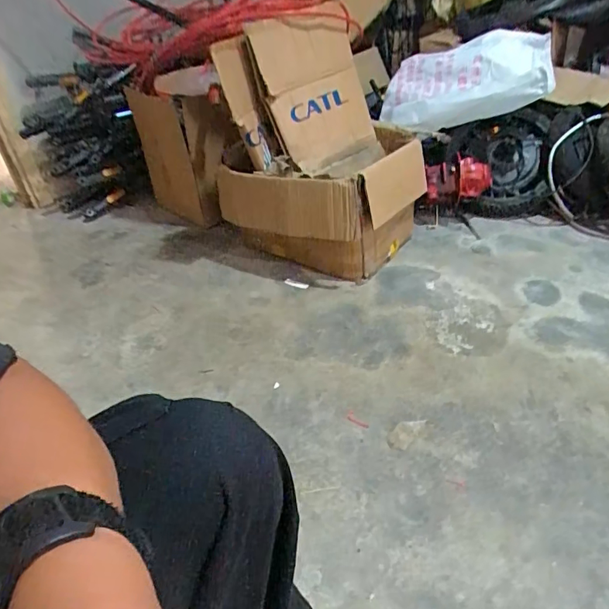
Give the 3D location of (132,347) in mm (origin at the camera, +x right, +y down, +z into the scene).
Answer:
(-407, 103, 1116)

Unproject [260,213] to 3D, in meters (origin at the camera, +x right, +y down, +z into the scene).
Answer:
(-0.119, -0.244, 1.266)

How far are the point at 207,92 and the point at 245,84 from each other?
19.5 centimetres

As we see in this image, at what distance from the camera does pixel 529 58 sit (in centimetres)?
153.5

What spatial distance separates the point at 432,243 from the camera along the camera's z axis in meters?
1.448

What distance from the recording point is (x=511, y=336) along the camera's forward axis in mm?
1035

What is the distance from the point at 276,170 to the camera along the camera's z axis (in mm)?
1175

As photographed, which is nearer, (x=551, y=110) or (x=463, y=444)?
(x=463, y=444)

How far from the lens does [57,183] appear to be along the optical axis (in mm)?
1640

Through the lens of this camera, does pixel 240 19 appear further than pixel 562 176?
No

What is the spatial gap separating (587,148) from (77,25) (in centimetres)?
154.6

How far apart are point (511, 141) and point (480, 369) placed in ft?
2.777

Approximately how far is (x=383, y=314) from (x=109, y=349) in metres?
0.660

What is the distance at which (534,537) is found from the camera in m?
0.691

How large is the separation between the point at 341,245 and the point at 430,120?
1.813ft

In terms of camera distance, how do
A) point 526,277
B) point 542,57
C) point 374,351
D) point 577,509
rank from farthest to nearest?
1. point 542,57
2. point 526,277
3. point 374,351
4. point 577,509

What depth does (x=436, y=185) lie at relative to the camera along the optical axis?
1385 millimetres

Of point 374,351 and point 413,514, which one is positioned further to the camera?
point 374,351

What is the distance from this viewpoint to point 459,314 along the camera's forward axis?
3.652 ft

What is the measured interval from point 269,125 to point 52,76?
2.593ft

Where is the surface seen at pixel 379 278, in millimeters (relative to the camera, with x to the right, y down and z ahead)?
(196, -68, 1213)

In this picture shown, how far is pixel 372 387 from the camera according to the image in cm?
94.2

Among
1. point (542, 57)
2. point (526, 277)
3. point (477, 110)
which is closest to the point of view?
point (526, 277)
